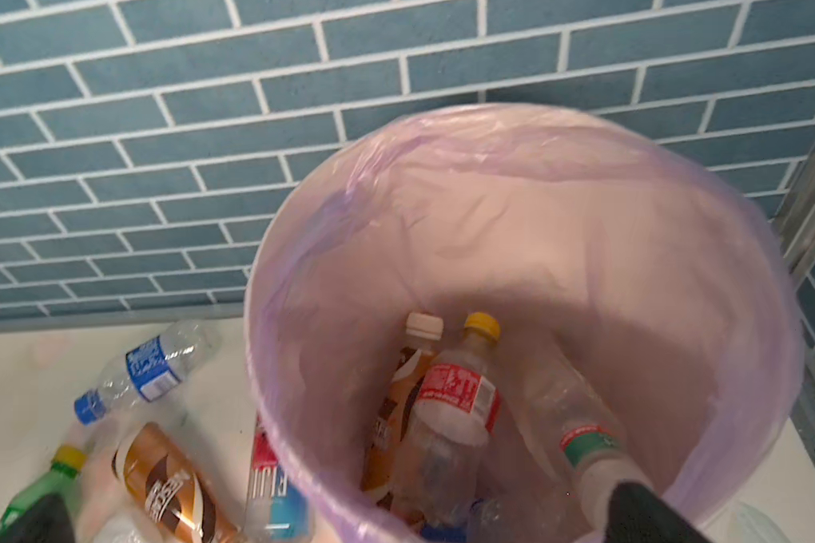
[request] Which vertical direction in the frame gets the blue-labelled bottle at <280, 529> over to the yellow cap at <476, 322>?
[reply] Up.
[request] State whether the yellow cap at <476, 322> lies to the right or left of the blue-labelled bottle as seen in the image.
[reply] Right.
